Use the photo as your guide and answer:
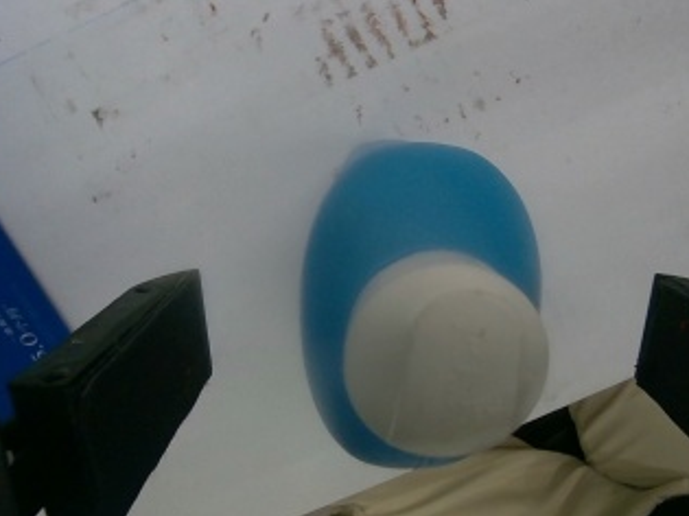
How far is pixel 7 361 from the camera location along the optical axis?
0.23 metres

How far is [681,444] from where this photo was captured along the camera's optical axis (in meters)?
0.39

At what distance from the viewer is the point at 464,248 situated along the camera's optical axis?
0.08m

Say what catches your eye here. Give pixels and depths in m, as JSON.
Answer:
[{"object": "white cap", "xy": [447, 357], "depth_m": 0.064}, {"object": "blue bottle", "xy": [425, 294], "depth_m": 0.069}]

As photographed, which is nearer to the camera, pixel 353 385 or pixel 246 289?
pixel 353 385

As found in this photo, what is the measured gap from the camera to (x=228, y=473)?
29.1 centimetres

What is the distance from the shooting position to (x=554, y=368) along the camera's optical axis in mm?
279

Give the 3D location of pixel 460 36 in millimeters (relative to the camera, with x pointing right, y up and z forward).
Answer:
(59, 113, 238)

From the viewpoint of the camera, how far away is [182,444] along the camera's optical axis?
11.24 inches

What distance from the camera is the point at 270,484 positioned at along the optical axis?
293mm

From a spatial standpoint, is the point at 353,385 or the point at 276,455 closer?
the point at 353,385

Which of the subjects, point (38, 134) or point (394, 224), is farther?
point (38, 134)

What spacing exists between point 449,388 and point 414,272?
0.02 metres

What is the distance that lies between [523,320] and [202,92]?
0.22 m

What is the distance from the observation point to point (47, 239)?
0.26 meters

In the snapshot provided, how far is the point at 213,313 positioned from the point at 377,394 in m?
0.21

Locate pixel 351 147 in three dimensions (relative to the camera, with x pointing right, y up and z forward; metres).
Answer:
(0.004, 0.058, 0.250)

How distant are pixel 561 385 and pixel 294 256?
0.18m
